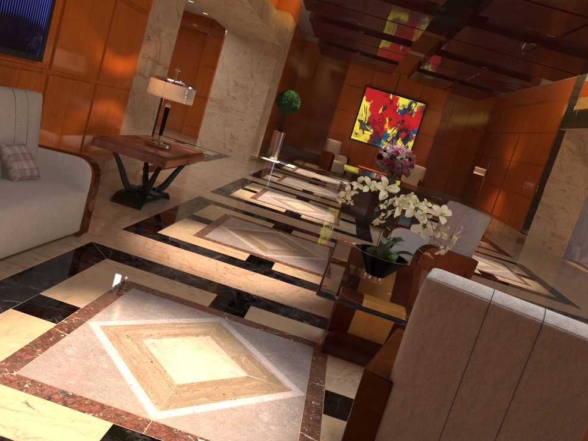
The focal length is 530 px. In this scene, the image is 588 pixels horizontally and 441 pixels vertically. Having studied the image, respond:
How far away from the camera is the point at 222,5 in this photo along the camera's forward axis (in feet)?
29.0

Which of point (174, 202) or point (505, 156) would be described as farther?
point (505, 156)

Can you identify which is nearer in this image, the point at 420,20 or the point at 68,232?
the point at 68,232

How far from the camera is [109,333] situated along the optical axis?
2.65m

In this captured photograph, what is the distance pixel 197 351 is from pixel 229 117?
10043 mm

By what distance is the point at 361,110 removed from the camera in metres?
16.4

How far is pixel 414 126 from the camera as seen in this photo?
1635cm

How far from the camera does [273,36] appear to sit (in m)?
10.7

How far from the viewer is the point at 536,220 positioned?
11.9 m

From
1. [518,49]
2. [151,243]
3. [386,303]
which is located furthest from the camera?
[518,49]

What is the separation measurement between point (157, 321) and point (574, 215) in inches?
447

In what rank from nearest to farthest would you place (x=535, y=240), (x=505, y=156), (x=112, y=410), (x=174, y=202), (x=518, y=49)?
(x=112, y=410), (x=174, y=202), (x=518, y=49), (x=535, y=240), (x=505, y=156)

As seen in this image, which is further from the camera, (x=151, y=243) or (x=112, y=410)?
(x=151, y=243)

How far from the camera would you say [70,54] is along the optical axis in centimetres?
427

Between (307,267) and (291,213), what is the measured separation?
2508mm

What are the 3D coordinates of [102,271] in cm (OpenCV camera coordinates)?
(-122, 32, 338)

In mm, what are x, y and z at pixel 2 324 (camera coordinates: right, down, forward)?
(-1335, 474, 2443)

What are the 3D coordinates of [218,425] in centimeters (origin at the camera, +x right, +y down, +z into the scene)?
(-31, 84, 220)

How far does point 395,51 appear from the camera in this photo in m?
11.4

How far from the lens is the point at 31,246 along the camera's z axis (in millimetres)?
3209

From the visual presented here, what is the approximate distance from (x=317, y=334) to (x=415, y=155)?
548 inches

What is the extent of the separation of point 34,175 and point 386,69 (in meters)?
12.5

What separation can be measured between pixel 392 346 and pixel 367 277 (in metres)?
1.25
